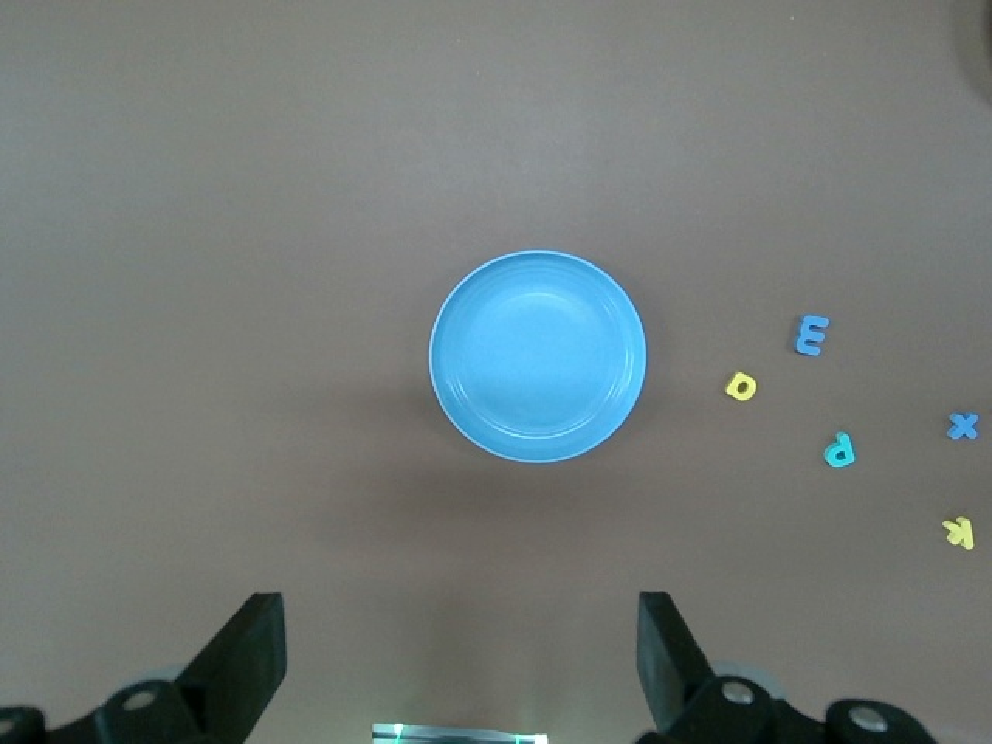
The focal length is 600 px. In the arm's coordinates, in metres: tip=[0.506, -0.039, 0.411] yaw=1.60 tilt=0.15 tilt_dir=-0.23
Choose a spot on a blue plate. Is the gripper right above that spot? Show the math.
Blue plate: at (538, 349)
Where the gripper would land: (506, 341)
Gap right in the image ~ 0.030 m
Gap up in the image ~ -0.008 m
Image right, in the arm's axes = (cos(yaw), sin(yaw)) = (cos(1.60), sin(1.60)) = (-0.029, 1.000)
Image up, in the arm's axes = (-sin(yaw), cos(yaw)) = (-1.000, -0.029)
Move = gap right * image right + gap up * image up = 0.030 * (-0.029, 1.000) + (-0.008) * (-1.000, -0.029) = (0.007, 0.030) m
Goal = tip + move = (0.506, -0.039) + (0.007, 0.030) = (0.513, -0.009) m
Distance to move = sqrt(0.007**2 + 0.030**2) = 0.031 m
Lined up (within 0.02 m)? 0.031 >= 0.02, so no
